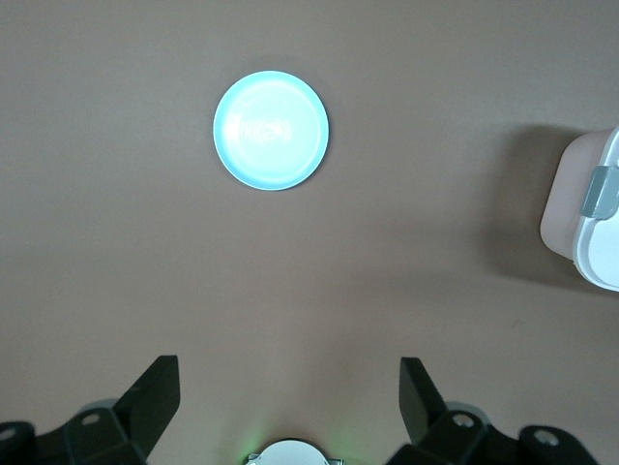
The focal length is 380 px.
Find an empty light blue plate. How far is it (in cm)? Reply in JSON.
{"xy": [271, 131], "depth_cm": 60.4}
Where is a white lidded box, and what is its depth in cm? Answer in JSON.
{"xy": [591, 224], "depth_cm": 47.6}
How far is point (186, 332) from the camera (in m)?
0.687
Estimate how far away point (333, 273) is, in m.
0.656
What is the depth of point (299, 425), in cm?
71.6
